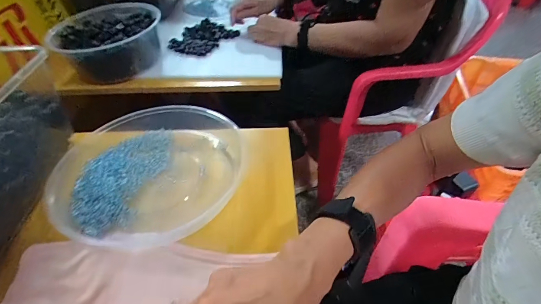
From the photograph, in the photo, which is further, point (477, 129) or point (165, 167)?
point (165, 167)

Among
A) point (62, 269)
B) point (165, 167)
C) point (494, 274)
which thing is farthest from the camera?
point (165, 167)

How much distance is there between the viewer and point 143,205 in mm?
359

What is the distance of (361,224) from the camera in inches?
10.64

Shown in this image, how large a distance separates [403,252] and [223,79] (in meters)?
0.486

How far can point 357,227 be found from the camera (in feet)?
0.879

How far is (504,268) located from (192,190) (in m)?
0.325

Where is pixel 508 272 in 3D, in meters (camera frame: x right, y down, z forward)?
(0.189, 0.096, 0.234)

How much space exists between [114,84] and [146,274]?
1.553 feet

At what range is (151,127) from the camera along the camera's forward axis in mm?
465

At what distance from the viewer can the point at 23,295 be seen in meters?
0.287

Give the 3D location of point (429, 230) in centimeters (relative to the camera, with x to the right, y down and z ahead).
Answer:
(21.3, 10.5, 39.2)

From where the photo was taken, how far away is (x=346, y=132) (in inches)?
30.43

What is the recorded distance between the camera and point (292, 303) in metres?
0.221

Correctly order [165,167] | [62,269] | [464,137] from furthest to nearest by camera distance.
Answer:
[165,167] > [62,269] > [464,137]

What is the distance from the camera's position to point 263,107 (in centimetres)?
73.7

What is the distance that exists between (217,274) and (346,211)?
128 mm

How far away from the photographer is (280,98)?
0.711 m

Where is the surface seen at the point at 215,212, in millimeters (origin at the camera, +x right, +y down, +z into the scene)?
(-67, 73, 354)

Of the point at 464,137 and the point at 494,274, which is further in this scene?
the point at 464,137

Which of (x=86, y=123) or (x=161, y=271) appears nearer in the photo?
(x=161, y=271)

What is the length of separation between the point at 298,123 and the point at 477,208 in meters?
0.504

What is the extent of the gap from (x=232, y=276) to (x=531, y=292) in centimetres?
22.8
